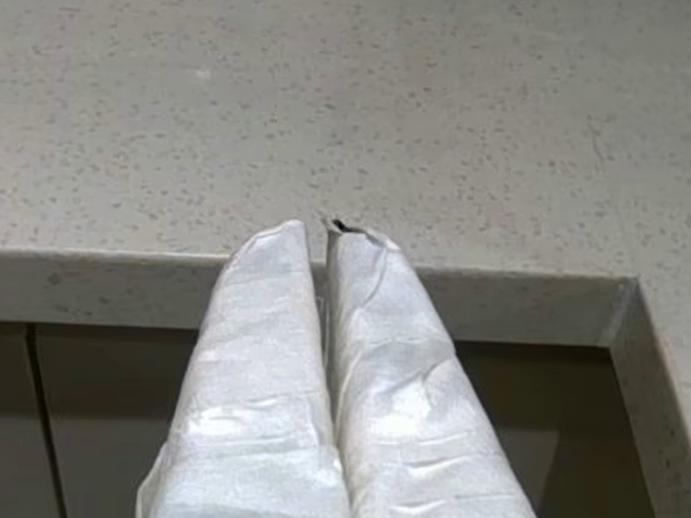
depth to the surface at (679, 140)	16.1 inches
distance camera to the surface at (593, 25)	17.9 inches
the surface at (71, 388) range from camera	15.5 inches
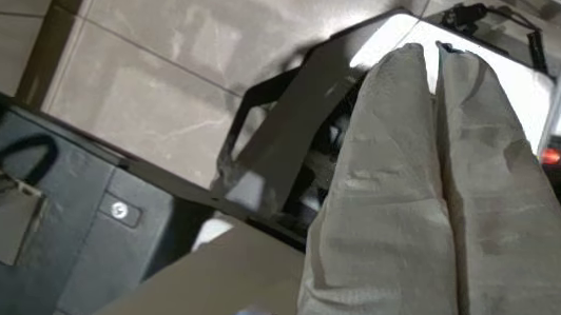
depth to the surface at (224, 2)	47.8 inches
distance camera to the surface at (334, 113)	37.1 inches
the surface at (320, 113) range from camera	37.6 inches
